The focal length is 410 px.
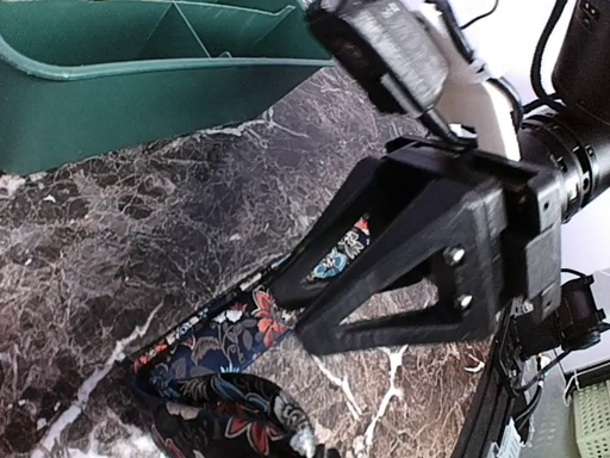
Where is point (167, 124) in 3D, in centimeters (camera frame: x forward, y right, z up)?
(22.0, -7.8, 6.0)

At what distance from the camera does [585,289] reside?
1.396ft

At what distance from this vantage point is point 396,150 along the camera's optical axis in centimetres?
18.2

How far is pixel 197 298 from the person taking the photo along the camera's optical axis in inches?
8.38

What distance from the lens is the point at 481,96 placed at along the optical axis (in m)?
0.141

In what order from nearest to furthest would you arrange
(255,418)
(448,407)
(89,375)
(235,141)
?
(255,418) < (89,375) < (235,141) < (448,407)

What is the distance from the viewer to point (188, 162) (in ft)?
0.821

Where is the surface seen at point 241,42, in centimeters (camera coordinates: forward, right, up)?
(28.4, -4.7, 14.1)

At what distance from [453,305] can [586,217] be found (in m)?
0.637

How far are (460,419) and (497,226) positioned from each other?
0.292 metres

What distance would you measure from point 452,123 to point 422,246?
62 mm

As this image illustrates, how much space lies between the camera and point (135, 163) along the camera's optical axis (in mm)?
221

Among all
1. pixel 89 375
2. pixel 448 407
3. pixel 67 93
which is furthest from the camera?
pixel 448 407

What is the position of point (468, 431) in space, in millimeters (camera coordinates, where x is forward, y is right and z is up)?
(348, 163, -198)

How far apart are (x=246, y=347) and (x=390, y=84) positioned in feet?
0.475

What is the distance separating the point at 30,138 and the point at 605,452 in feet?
2.903

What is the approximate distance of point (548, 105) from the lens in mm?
176

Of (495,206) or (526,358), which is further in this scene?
(526,358)

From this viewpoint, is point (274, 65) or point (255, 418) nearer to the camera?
point (255, 418)

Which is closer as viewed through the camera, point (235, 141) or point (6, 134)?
point (6, 134)

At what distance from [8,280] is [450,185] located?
18.4 cm

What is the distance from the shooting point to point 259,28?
0.918ft

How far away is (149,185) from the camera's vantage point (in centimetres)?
22.2
